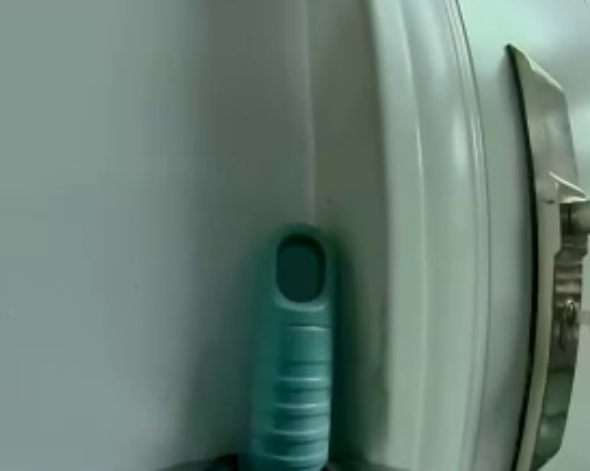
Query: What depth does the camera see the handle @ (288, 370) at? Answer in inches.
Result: It's roughly 3.7 inches from the lens.
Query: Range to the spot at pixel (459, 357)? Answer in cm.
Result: It's 13.8 centimeters away.
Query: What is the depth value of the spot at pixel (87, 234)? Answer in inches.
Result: 3.3 inches from the camera.
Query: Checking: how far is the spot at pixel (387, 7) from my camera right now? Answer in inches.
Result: The depth is 4.3 inches.
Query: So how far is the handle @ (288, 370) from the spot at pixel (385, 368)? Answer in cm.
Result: I get 3.0 centimeters.
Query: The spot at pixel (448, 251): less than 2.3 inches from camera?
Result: No
